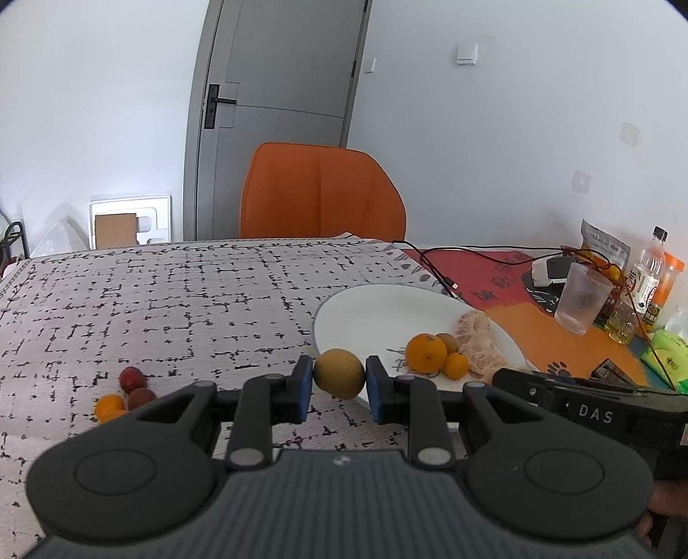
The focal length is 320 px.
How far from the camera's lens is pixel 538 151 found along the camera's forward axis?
738 mm

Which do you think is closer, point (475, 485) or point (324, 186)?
point (475, 485)

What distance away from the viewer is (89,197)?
1.24 meters

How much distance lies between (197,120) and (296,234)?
107.2 centimetres

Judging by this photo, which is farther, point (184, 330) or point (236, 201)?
point (236, 201)

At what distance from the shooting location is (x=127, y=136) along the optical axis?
47.26 inches

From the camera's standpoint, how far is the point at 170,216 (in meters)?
1.49

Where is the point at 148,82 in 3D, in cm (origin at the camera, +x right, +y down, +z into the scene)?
(-94.6, -100.2, 111.1)

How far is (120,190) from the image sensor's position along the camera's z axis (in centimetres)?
130.7

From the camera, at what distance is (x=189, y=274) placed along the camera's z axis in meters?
0.38

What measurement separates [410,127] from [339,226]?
0.71m

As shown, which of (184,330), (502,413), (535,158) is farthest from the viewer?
(535,158)

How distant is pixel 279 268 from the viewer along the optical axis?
43.1 centimetres

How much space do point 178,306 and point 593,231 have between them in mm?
804

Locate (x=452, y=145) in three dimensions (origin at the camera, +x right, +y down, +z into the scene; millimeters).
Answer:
(407, -521, 1045)

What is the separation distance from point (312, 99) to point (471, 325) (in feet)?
5.37

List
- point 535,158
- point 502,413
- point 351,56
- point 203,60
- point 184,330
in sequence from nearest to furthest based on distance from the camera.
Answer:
point 502,413
point 184,330
point 535,158
point 203,60
point 351,56

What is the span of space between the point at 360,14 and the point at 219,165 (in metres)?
1.22

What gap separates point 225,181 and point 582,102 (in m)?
1.60

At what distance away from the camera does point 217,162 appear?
1483 millimetres

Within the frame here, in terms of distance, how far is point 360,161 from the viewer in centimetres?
87.6

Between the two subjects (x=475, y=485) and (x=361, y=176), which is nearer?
(x=475, y=485)

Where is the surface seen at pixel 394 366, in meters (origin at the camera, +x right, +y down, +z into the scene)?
(0.050, 0.074, 0.292)
